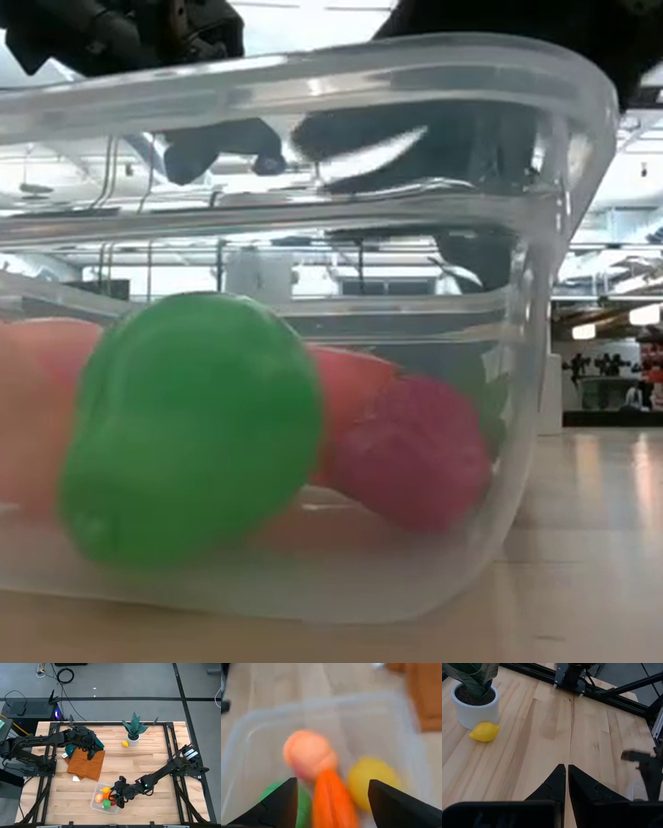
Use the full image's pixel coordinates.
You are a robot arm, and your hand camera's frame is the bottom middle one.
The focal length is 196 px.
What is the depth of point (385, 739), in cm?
22.1
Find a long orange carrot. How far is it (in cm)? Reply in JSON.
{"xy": [333, 809], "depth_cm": 15.3}
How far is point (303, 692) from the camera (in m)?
0.31
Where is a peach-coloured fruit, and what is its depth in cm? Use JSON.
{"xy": [307, 756], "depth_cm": 18.4}
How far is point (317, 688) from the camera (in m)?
0.30
